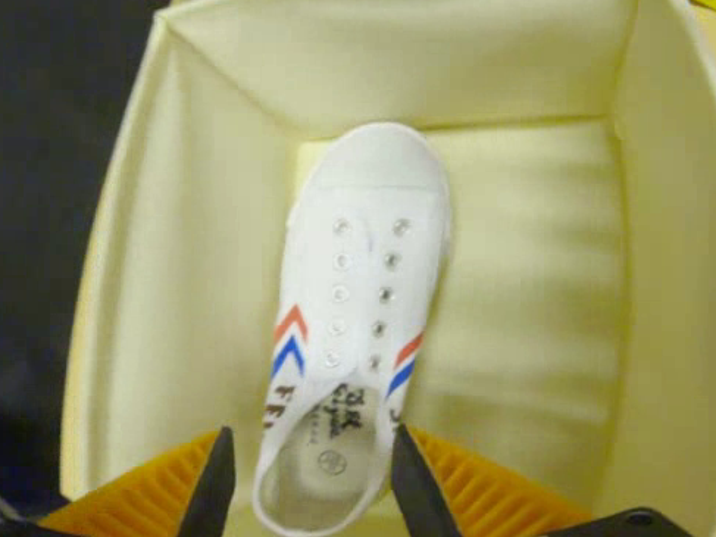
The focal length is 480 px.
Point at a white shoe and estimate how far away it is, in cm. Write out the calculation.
Position in the image: (352, 309)
Edge pixels: (275, 322), (423, 342)
Size in pixels = sqrt((423 - 275)^2 + (342 - 322)^2) = 149 px
Physical size ≈ 7.9 cm
Distance = focal length * physical size / size in pixels = 480 * 7.9 / 149 = 25.4 cm
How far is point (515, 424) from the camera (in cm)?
21.8
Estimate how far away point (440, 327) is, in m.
0.25
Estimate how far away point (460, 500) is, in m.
0.09
